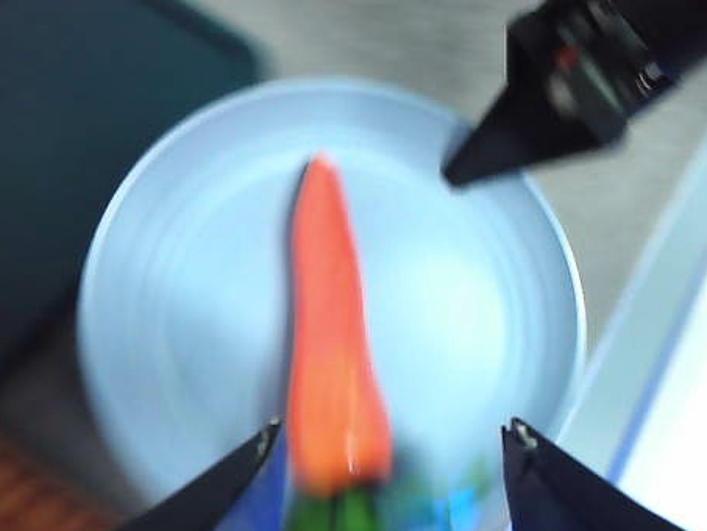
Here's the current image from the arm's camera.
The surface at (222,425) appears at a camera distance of 12 in.
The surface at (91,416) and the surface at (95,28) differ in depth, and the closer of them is the surface at (91,416).
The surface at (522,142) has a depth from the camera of 12 in.
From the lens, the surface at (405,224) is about 14 in away.
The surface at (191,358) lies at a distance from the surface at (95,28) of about 8 in.
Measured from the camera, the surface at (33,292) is 13 in away.
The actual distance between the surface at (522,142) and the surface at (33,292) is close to 9 in.
